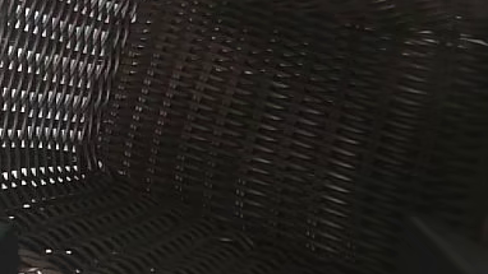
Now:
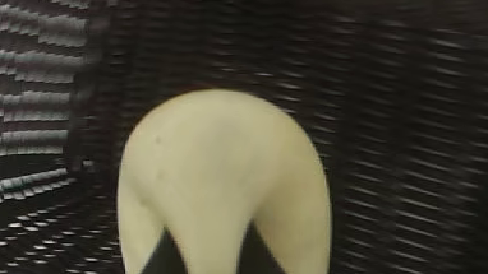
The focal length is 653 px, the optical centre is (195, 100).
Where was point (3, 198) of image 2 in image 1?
[20, 183]
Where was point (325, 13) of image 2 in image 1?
[315, 21]
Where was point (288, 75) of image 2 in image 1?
[280, 76]
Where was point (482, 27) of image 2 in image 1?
[449, 25]
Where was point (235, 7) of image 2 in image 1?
[238, 19]
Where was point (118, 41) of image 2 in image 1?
[134, 53]
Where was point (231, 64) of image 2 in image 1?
[233, 69]
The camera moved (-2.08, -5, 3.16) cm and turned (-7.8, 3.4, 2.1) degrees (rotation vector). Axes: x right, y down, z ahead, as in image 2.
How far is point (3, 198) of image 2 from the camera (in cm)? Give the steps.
Match in image 1: (20, 183)
Lens distortion: small
Without the rotation = (20, 183) rotated by (7.8, -3.4, -2.1) degrees = (-19, 101)
Shift in y = 101 - 198 = -97 px
Pixels from centre = 101 - 100 = 1 px
Depth = (focal length * move down - pixels from centre * move ahead) / shift = (653 * (-5) - 1 * 3.16) / (-97) = (-3265 - 3.16) / (-97) = -3268.16 / (-97) = 33.7 cm
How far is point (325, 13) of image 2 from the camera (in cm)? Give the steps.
Match in image 1: (315, 21)
Lens distortion: small
Without the rotation = (315, 21) rotated by (7.8, -3.4, -2.1) degrees = (273, -74)
Shift in y = -74 - 13 = -87 px
Pixels from centre = -74 - 100 = -174 px
Depth = (focal length * move down - pixels from centre * move ahead) / shift = (653 * (-5) - (-174) * 3.16) / (-87) = (-3265 - (-549.84)) / (-87) = -2715.16 / (-87) = 31.2 cm
